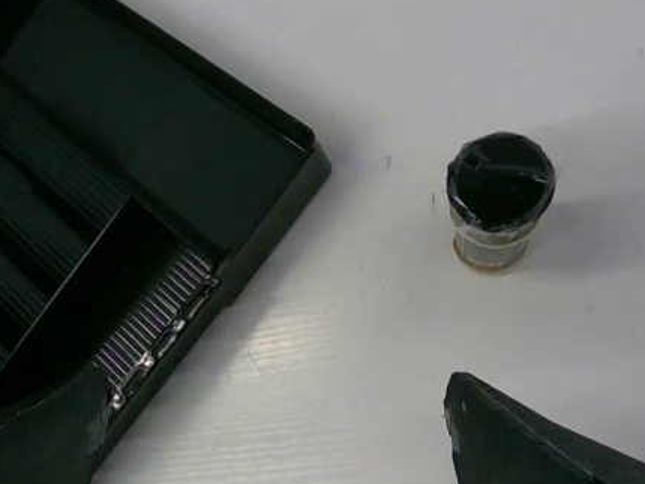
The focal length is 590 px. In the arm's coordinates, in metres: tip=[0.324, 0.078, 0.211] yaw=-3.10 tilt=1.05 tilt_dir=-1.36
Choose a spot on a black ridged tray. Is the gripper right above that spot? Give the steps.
Black ridged tray: at (27, 212)
Spot straight below the gripper: (389, 393)
Gap right in the picture ~ -0.241 m
Gap up in the picture ~ 0.124 m
Picture right, in the arm's axes = (cos(yaw), sin(yaw)) = (cos(-3.10), sin(-3.10)) = (-0.999, -0.042)
Picture up, in the arm's axes = (-sin(yaw), cos(yaw)) = (0.042, -0.999)
Move = gap right * picture right + gap up * picture up = -0.241 * (-0.999, -0.042) + 0.124 * (0.042, -0.999) = (0.246, -0.114) m
Goal = tip + move = (0.324, 0.078) + (0.246, -0.114) = (0.570, -0.036) m
Length of the move = sqrt(0.246**2 + (-0.114)**2) = 0.271 m
Lined up (within 0.02 m)? 0.271 >= 0.02, so no
